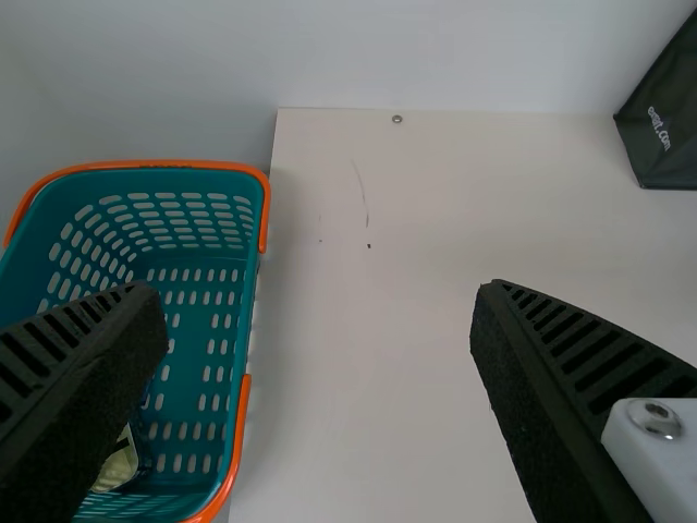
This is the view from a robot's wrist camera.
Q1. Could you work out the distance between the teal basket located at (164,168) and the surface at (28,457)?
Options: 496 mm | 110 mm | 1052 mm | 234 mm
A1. 496 mm

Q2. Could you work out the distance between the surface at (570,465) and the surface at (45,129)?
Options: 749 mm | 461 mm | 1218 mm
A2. 749 mm

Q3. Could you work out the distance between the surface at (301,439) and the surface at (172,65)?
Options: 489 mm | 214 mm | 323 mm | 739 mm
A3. 489 mm

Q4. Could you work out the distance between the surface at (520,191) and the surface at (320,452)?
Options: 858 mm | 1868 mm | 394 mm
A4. 394 mm

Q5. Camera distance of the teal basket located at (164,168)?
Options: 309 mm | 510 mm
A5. 510 mm

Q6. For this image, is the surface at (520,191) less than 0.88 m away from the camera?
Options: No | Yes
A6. Yes

